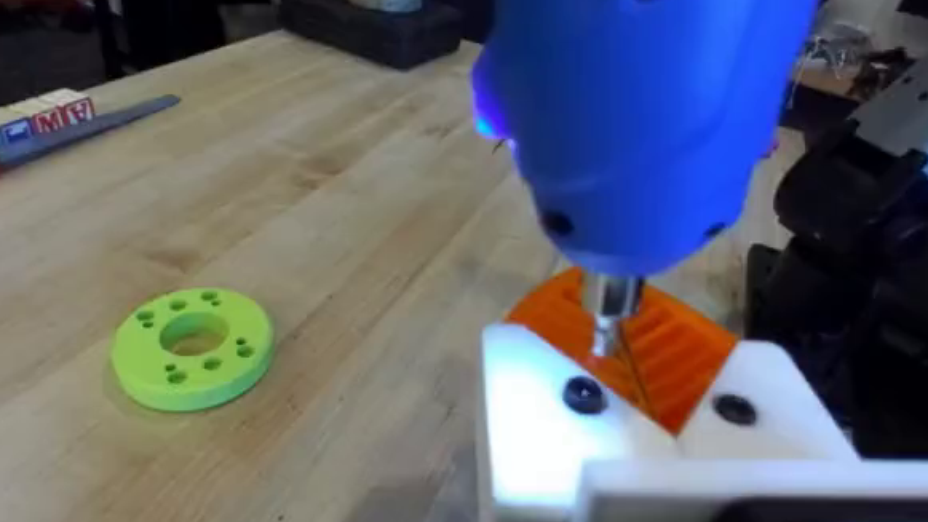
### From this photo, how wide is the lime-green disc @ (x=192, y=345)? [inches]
In reality, the lime-green disc @ (x=192, y=345) is 3.5 in wide.

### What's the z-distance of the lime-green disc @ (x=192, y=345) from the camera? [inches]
The camera is separated from the lime-green disc @ (x=192, y=345) by 14.2 in.

